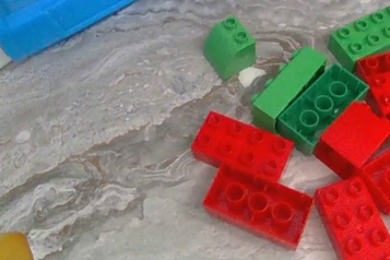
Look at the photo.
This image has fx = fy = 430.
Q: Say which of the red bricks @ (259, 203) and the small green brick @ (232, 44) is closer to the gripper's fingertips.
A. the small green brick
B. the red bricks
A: B
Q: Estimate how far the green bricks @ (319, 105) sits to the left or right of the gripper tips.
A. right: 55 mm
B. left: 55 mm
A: A
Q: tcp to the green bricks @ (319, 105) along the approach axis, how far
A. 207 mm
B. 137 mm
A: A
